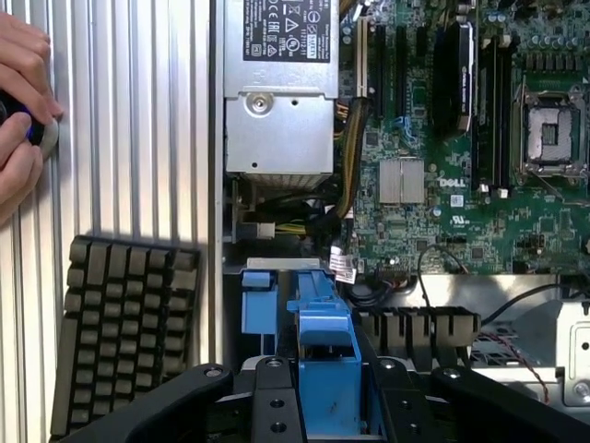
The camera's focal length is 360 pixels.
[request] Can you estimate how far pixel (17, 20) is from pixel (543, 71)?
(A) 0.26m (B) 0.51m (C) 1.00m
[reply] (B)
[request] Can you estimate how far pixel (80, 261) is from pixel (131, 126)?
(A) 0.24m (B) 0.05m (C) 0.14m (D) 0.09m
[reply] (C)
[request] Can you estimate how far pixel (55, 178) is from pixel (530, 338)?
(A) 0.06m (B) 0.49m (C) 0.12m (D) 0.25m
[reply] (B)
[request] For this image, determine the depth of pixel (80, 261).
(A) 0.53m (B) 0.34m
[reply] (B)
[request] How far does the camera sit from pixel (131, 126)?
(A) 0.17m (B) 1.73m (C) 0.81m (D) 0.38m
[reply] (D)
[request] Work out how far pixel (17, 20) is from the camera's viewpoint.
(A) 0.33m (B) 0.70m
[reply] (A)
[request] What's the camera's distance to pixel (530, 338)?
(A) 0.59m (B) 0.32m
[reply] (B)
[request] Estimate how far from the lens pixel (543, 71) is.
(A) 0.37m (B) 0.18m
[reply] (A)
